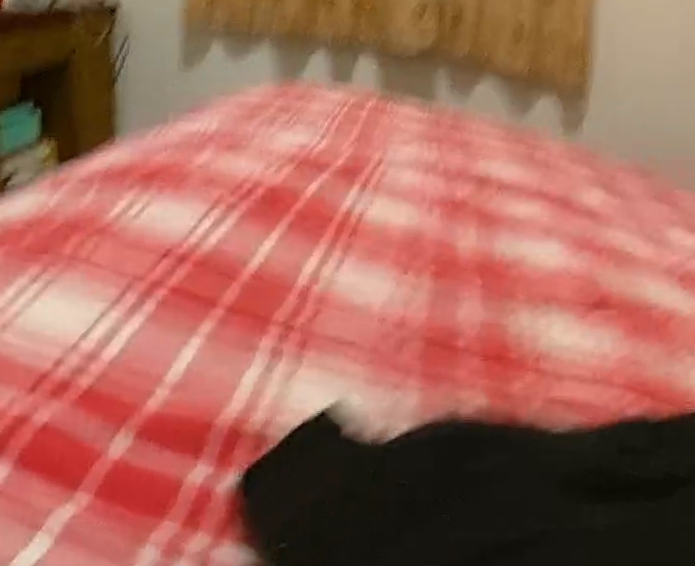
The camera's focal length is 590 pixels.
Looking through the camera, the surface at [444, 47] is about 2108 millimetres away.
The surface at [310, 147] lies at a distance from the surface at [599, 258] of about 389 millimetres.
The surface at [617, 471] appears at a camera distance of 243 millimetres.
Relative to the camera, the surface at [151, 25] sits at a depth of 2267 millimetres.
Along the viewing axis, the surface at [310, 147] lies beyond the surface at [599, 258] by 134 millimetres.
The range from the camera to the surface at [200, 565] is 198 millimetres.
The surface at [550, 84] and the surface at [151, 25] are 1615 millimetres apart.
